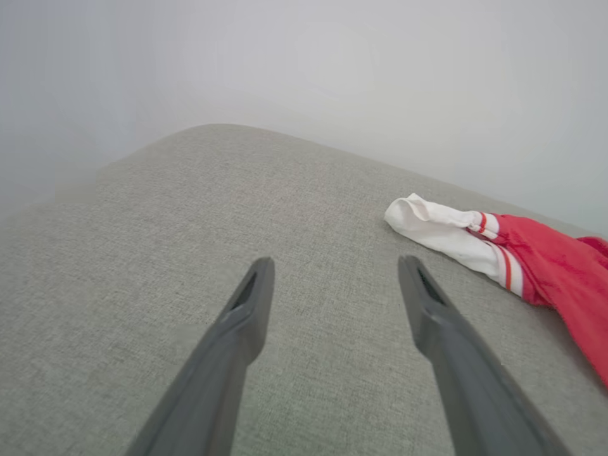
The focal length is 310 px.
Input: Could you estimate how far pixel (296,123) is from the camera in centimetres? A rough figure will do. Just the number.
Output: 60
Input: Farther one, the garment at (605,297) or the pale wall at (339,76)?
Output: pale wall
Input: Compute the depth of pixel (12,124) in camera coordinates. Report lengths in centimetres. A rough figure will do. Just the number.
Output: 59
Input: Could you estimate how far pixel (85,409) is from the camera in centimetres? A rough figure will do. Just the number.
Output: 16
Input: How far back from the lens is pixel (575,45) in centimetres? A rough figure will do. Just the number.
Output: 38
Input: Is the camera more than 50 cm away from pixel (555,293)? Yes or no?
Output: no
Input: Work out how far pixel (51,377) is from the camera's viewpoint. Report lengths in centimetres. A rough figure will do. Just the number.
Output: 17
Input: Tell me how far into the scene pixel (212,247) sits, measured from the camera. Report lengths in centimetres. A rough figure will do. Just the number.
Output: 24
